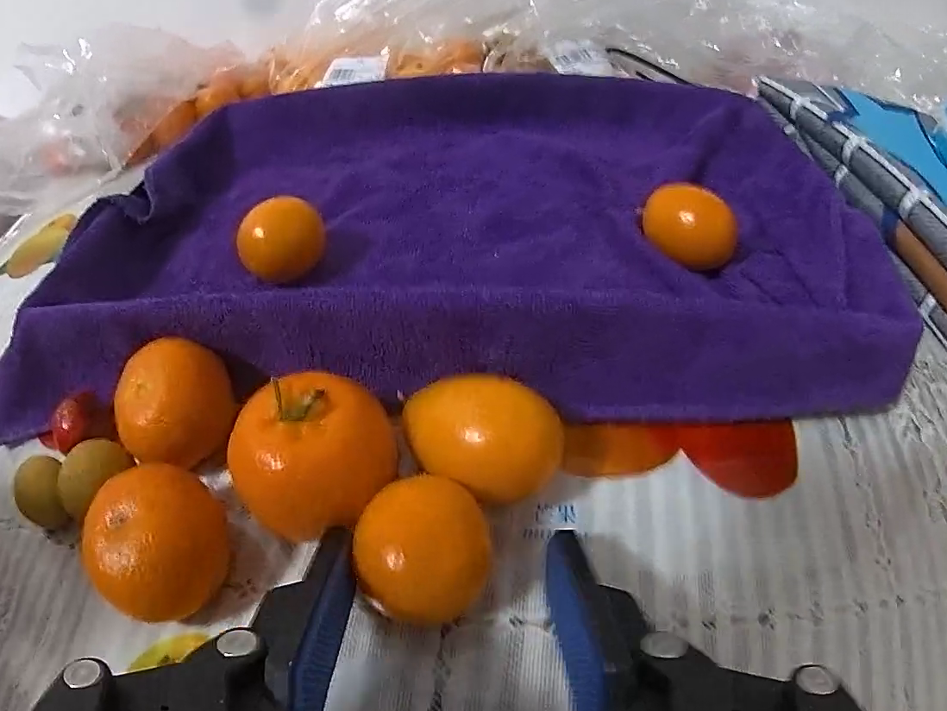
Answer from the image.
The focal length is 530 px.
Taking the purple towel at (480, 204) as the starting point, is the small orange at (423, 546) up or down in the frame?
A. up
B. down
B.
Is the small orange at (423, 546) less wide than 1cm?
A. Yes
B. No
B.
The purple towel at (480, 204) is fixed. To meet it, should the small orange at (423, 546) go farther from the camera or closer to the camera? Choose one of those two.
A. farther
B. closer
A.
